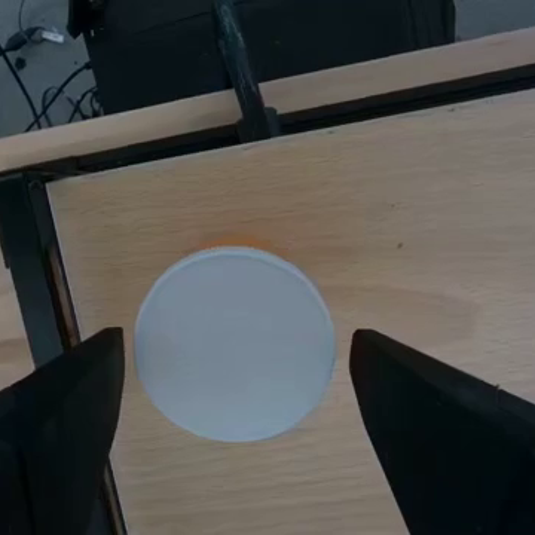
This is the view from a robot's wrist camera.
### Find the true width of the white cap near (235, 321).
1.6 inches

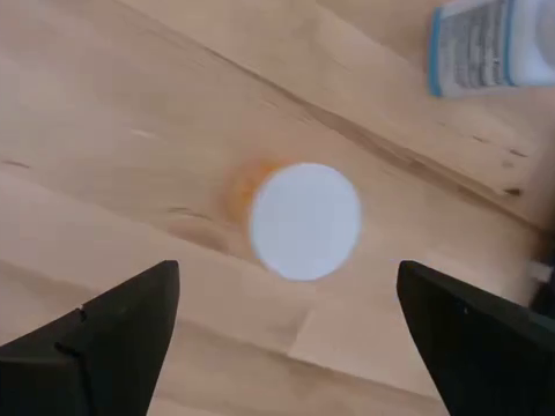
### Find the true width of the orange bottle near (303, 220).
1.7 inches

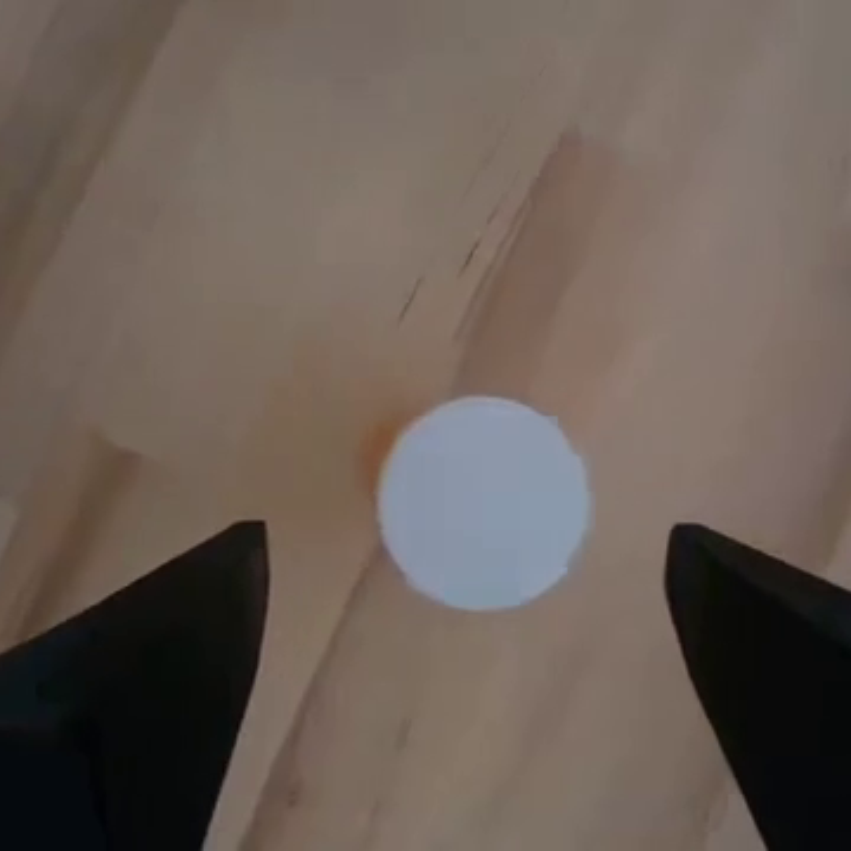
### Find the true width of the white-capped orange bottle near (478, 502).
1.8 inches

